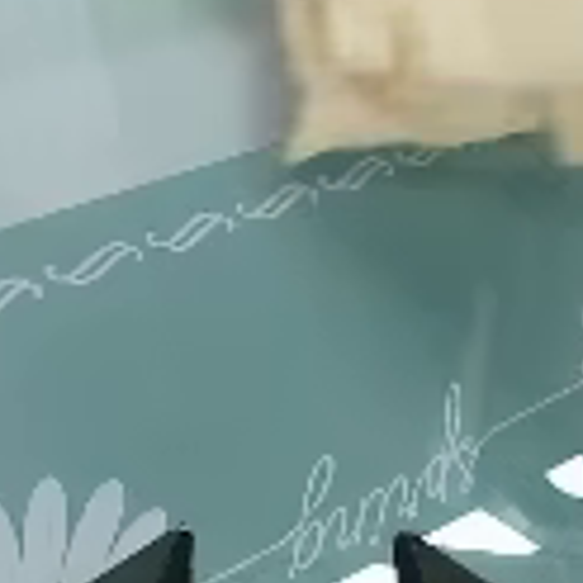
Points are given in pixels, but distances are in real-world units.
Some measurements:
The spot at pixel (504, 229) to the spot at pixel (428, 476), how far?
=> Approx. 0.100 m
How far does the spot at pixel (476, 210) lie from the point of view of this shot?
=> Approx. 0.436 m
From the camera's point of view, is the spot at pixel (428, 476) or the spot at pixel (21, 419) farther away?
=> The spot at pixel (428, 476)
